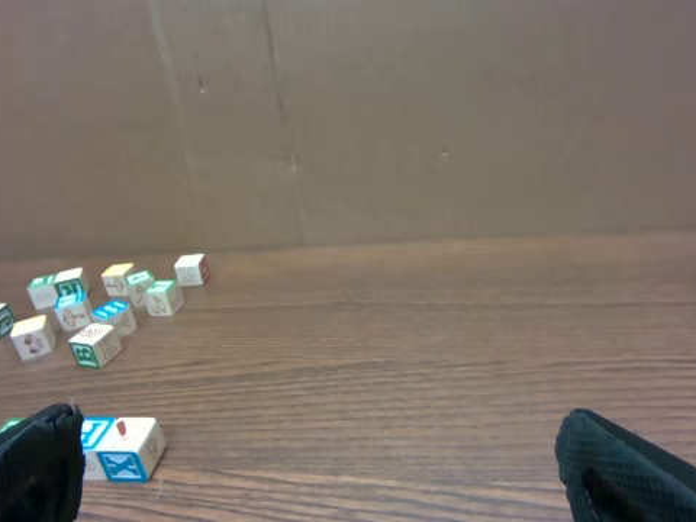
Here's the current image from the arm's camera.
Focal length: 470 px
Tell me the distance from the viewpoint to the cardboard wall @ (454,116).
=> 22.0 in.
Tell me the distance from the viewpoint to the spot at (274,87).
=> 22.5 in.
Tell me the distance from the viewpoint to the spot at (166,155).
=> 25.0 in.
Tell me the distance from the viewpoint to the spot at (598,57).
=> 20.2 in.
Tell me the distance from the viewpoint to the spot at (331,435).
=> 13.3 in.
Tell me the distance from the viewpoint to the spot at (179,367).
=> 17.0 in.
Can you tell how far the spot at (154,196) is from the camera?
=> 26.3 in.
